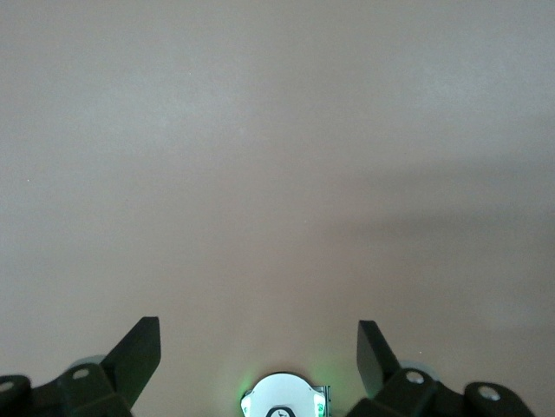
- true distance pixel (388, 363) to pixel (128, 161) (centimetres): 64.4
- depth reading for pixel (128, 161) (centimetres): 64.8
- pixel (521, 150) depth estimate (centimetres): 63.2
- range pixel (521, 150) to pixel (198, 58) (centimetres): 62.8
